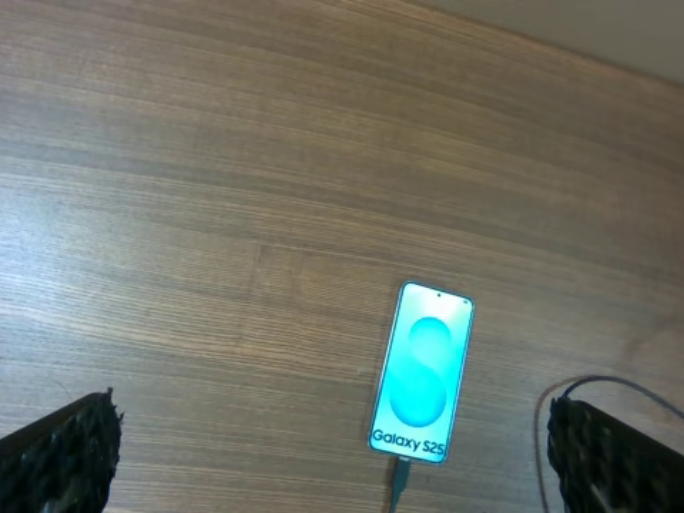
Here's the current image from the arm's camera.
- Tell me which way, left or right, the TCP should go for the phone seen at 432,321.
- right
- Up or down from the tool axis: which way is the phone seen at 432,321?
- down
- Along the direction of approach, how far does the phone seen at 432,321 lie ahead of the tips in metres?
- about 0.275 metres
